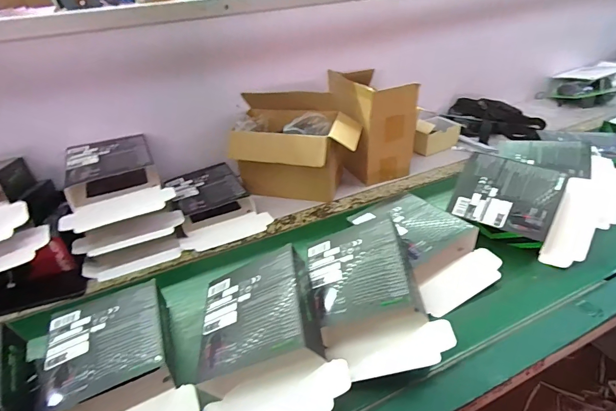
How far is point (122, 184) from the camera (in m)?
0.702
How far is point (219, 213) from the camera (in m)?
0.818
